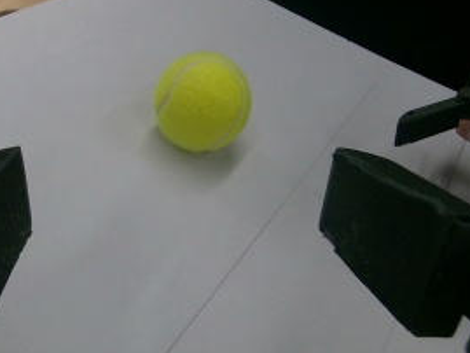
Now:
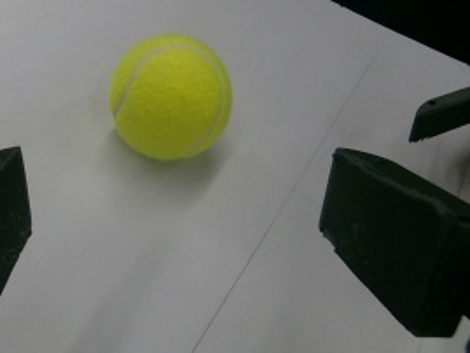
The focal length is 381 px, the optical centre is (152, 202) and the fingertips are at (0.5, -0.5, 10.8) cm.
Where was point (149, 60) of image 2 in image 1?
[188, 70]
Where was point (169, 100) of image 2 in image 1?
[202, 99]
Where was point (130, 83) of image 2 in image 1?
[172, 86]
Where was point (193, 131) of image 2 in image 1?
[219, 126]
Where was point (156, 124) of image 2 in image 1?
[191, 119]
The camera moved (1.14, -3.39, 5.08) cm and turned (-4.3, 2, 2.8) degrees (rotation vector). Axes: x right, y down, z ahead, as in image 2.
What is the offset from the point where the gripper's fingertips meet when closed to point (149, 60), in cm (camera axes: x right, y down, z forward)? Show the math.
In image 1: (188, 70)
Lens distortion: small
With the camera's turn undone = (188, 70) rotated by (4.3, -2, -2.8) degrees = (168, 36)
Disparity in y = 36 - 60 = -24 px
Pixels from centre = 36 - 202 = -166 px
Depth = (focal length * move down - pixels from centre * move ahead) / disparity = (381 * (-3.39) - (-166) * 5.08) / (-24) = (-1291.59 - (-843.28)) / (-24) = -448.31 / (-24) = 18.7 cm
Right of the camera = (x - centre x) * depth / focal length = (149 - 152) * 18.7 / 381 = -0.1 cm
Down from the camera = (y - centre y) * depth / focal length = (60 - 202) * 18.7 / 381 = -7.0 cm
From the fingertips = (right, down, depth) - fingertips = (-0.1, -7.0, 18.7) - (0.5, -0.5, 10.8) = (-0.6, -6.5, 7.9) cm
Would the fingertips close on that exact spot? no
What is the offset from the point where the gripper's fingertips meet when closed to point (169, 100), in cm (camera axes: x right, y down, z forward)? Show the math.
In image 1: (202, 99)
Lens distortion: small
With the camera's turn undone = (202, 99) rotated by (4.3, -2, -2.8) degrees = (184, 66)
Disparity in y = 66 - 100 = -34 px
Pixels from centre = 66 - 202 = -136 px
Depth = (focal length * move down - pixels from centre * move ahead) / disparity = (381 * (-3.39) - (-136) * 5.08) / (-34) = (-1291.59 - (-690.88)) / (-34) = -600.71 / (-34) = 17.7 cm
Right of the camera = (x - centre x) * depth / focal length = (169 - 152) * 17.7 / 381 = 0.8 cm
Down from the camera = (y - centre y) * depth / focal length = (100 - 202) * 17.7 / 381 = -4.7 cm
From the fingertips = (right, down, depth) - fingertips = (0.8, -4.7, 17.7) - (0.5, -0.5, 10.8) = (0.3, -4.2, 6.9) cm
Would the fingertips close on that exact spot? no
